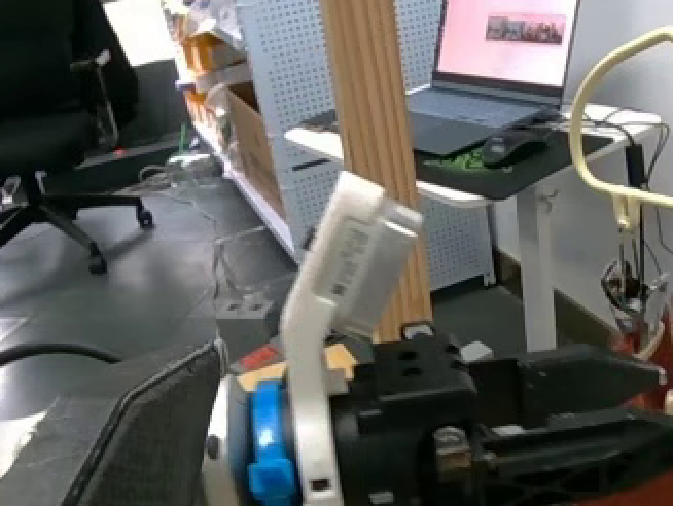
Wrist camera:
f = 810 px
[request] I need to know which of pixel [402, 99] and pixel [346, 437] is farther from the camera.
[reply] Pixel [402, 99].
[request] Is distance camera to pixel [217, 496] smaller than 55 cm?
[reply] Yes.
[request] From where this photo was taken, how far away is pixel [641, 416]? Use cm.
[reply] 23.9 cm.
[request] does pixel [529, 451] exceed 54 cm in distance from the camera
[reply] No.
